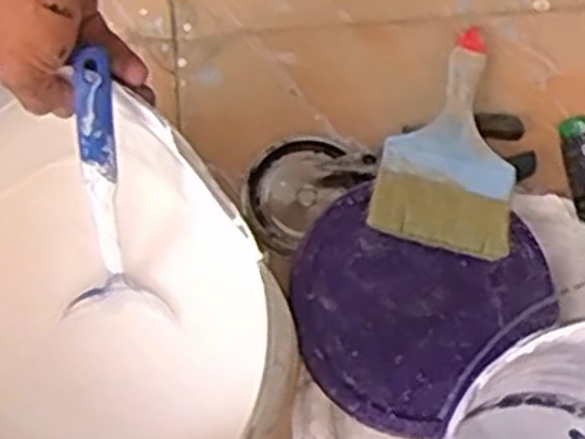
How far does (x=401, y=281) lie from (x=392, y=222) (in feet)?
0.16

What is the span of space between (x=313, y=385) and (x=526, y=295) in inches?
6.46

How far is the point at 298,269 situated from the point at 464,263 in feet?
0.39

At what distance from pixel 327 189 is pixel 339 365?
13.8 centimetres

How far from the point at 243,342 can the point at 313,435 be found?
9.2 centimetres

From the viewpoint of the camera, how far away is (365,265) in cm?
65.3

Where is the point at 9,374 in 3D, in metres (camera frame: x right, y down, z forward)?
(-0.181, 0.099, 0.595)

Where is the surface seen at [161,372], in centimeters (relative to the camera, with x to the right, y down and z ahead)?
(-8.4, 9.9, 60.0)

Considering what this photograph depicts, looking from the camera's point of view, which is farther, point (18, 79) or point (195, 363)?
point (195, 363)

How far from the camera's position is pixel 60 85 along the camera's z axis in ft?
1.70

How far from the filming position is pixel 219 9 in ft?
2.47

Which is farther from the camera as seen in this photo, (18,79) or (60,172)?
(60,172)

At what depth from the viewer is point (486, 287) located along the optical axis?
2.160ft

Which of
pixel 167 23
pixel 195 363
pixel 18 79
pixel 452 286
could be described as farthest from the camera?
pixel 167 23

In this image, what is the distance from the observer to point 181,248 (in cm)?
60.4

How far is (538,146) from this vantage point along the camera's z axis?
0.71 meters

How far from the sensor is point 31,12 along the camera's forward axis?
1.517 ft

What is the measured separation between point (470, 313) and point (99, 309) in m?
0.26

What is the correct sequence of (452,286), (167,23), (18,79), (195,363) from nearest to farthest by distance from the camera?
(18,79) < (195,363) < (452,286) < (167,23)

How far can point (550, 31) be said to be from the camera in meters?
0.75

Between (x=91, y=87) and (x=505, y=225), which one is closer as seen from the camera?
(x=91, y=87)

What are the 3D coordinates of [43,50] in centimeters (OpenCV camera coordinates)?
(-12.7, -8.6, 47.3)

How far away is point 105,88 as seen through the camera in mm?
505
